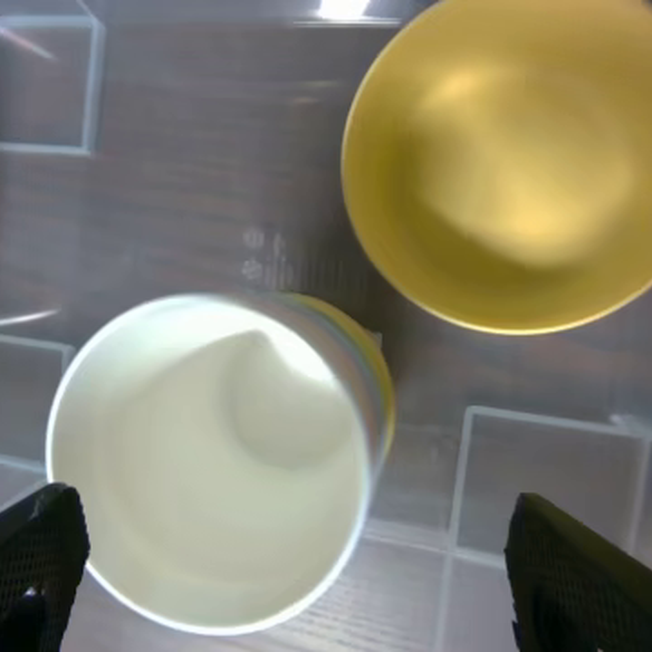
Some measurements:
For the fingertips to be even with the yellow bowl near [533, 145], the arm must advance 16.9 centimetres.
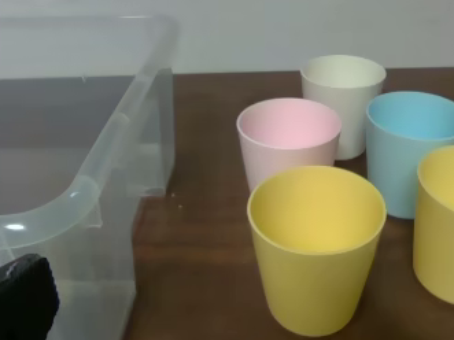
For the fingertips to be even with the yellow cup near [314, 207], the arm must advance 16.7 centimetres.
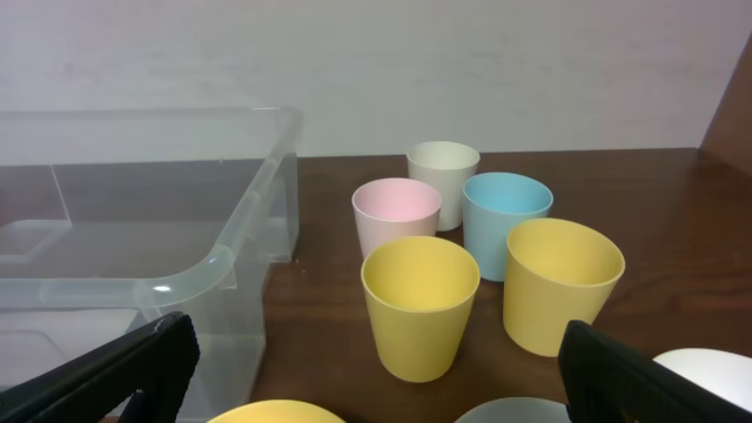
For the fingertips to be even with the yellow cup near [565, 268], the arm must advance 18.0 centimetres.
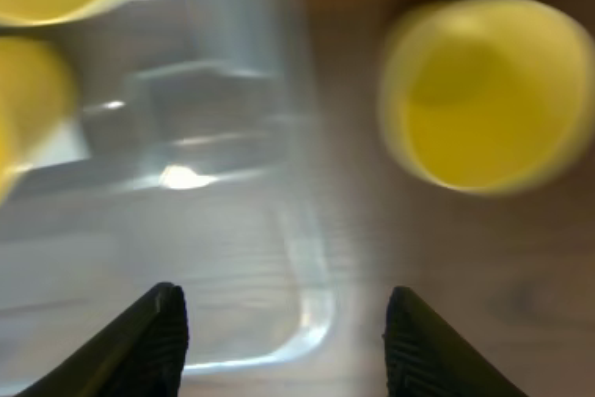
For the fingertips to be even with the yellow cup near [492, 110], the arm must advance 14.4 centimetres.
